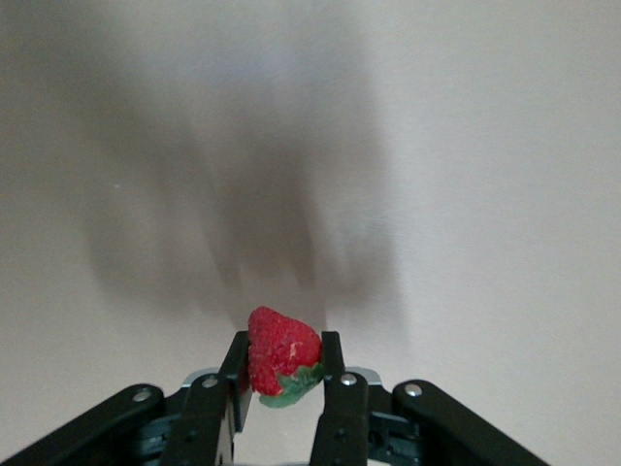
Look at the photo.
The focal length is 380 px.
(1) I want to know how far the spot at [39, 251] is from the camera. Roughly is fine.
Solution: 17 centimetres
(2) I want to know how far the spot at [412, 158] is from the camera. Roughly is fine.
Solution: 16 centimetres
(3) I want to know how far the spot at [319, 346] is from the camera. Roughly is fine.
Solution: 14 centimetres
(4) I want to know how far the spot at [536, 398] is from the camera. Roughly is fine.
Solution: 18 centimetres
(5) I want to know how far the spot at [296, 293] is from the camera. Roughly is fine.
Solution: 17 centimetres
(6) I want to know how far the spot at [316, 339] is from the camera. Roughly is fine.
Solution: 14 centimetres
